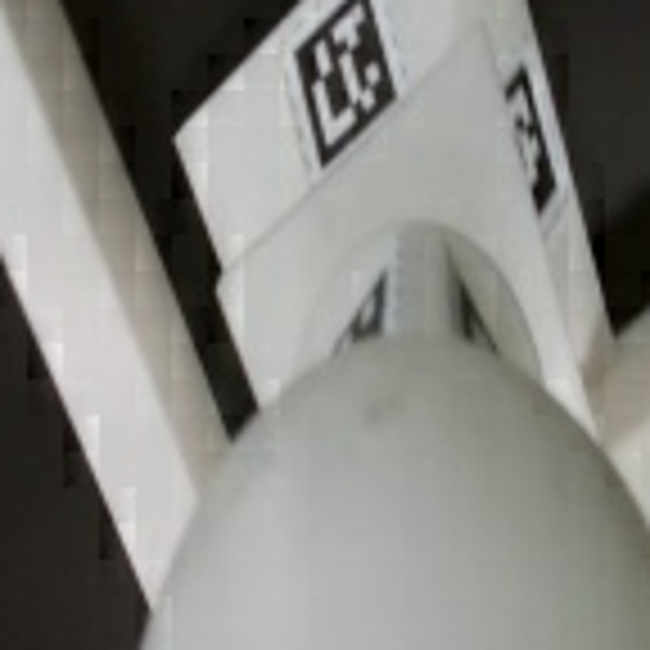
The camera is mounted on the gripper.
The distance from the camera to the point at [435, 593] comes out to 5.4 centimetres.
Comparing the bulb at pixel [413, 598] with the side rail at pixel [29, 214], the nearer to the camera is the bulb.
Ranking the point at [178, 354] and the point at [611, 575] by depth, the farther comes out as the point at [178, 354].
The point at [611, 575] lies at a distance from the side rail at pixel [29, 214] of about 14.4 centimetres.
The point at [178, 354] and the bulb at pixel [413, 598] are 14.7 centimetres apart.
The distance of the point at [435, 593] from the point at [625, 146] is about 15.5 centimetres.
